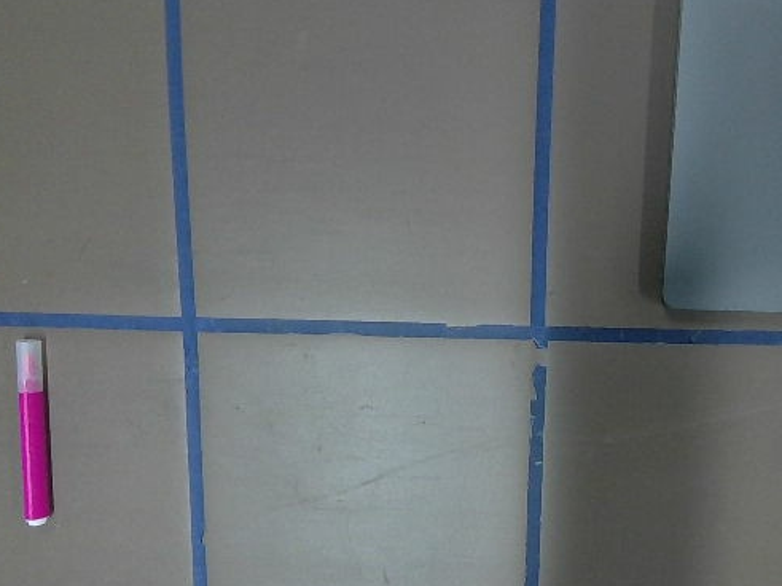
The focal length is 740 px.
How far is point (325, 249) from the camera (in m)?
0.496
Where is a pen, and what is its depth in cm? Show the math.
Pixel: (37, 454)
Edges: (30, 339), (38, 524)
Size in the image = √((38 − 30)² + (524 − 339)²) = 185 px
True size ≈ 13.3 cm
Depth = focal length × true size ÷ size in the image = 740 × 13.3 ÷ 185 = 53.2 cm
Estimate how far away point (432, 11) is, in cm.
46.8
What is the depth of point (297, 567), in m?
0.535
